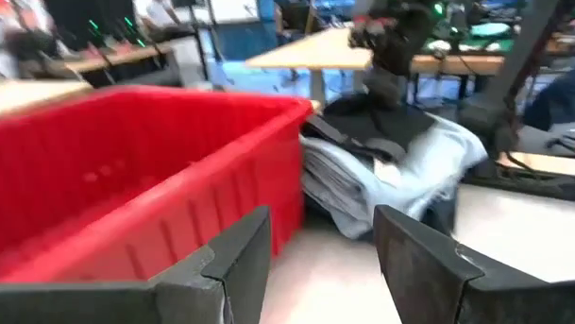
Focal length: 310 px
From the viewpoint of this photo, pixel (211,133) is 21.1 inches away.
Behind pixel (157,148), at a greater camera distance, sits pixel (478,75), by 32.2 inches.
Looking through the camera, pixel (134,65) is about 119.5 inches away.
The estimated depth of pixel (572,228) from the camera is 18.9 inches.
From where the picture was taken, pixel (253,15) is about 184.9 inches away.
